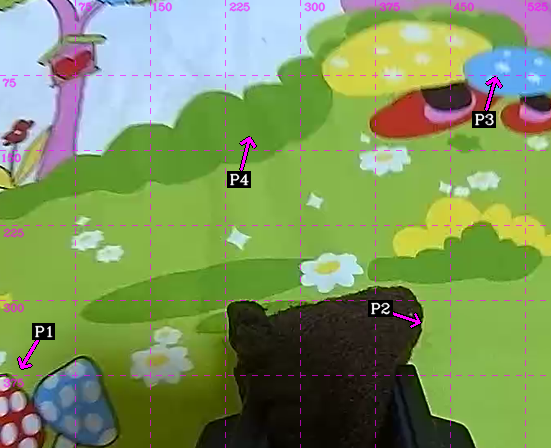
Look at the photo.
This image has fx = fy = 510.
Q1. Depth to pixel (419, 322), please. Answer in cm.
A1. 13.4

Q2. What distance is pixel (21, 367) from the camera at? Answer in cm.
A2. 16.0

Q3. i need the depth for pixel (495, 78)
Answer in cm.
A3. 21.7

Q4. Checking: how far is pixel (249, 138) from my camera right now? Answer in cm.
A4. 20.8

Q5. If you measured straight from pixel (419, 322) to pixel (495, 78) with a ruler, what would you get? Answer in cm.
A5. 14.3

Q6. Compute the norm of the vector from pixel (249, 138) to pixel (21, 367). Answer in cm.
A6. 12.6

